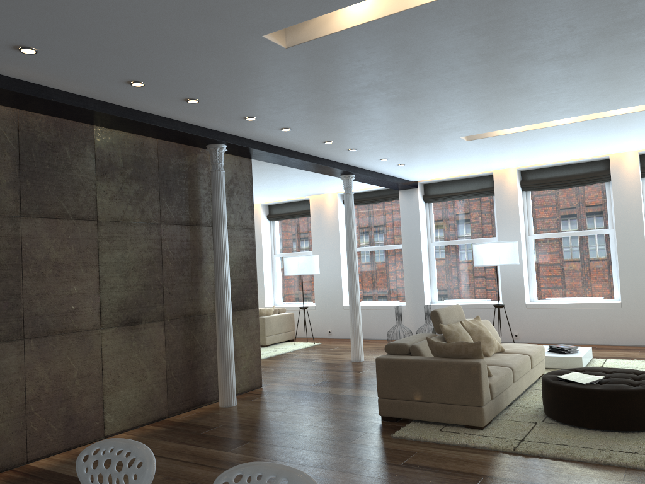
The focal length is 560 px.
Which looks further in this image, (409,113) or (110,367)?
(409,113)

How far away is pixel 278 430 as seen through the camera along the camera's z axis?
5095 millimetres

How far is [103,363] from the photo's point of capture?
5.15 meters

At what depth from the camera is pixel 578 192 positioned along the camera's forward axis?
31.0 feet

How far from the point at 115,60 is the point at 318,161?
4.01 m

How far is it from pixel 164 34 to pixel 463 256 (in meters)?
7.97

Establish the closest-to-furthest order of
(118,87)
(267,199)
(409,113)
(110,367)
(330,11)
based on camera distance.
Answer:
(330,11) → (118,87) → (110,367) → (409,113) → (267,199)

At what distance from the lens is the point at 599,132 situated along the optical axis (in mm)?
7140

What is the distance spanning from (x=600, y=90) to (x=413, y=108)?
176cm

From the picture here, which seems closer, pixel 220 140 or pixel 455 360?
pixel 455 360

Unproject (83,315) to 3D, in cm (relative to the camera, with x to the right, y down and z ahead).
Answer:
(-215, 66, 502)

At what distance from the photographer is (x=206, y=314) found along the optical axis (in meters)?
6.31

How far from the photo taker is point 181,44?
3755 millimetres

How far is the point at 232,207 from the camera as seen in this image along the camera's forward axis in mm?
6796

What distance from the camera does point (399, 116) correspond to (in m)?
5.85

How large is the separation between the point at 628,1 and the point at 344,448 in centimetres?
372

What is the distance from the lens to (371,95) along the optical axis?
509 cm

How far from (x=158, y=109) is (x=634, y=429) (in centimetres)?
487

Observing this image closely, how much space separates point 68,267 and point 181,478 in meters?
2.12

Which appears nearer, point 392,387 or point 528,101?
point 392,387

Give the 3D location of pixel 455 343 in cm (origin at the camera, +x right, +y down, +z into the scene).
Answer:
(117, 90, 492)

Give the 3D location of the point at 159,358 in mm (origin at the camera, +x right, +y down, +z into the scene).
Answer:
(-1667, 1192, 5698)

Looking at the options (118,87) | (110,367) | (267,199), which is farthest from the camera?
(267,199)
